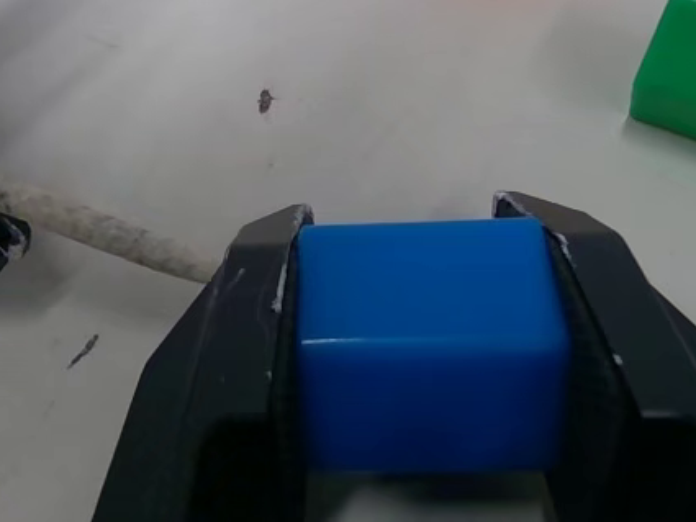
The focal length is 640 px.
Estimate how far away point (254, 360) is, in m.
0.060
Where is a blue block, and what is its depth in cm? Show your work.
Location: (434, 333)
Endpoints: (298, 352), (566, 343)
Span in the image = √((566 − 298)² + (352 − 343)²) = 268 px
Physical span ≈ 2.8 cm
Distance = focal length × physical span ÷ span in the image = 640 × 2.8 ÷ 268 = 6.7 cm
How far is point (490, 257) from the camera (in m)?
0.073
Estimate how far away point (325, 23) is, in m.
0.168
